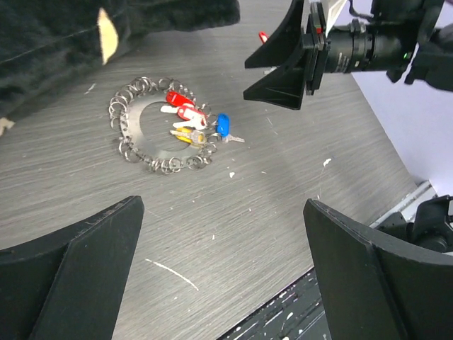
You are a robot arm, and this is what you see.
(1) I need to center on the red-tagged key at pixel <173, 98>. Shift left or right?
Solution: left
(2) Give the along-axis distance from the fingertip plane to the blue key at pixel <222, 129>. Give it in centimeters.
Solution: 26.7
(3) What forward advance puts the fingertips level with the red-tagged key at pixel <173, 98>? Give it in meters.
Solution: 0.286
